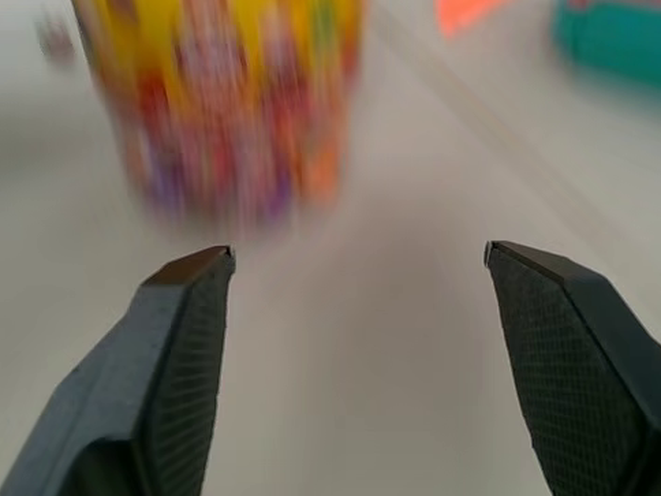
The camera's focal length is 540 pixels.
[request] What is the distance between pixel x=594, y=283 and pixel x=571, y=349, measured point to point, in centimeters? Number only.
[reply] 1.1
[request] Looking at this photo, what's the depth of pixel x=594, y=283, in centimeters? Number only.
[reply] 7.5
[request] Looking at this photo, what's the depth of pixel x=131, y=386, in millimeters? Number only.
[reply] 63
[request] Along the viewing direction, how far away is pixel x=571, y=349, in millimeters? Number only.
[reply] 70
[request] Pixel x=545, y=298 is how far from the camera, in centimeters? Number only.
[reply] 7.9
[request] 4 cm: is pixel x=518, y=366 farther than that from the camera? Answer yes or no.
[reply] Yes
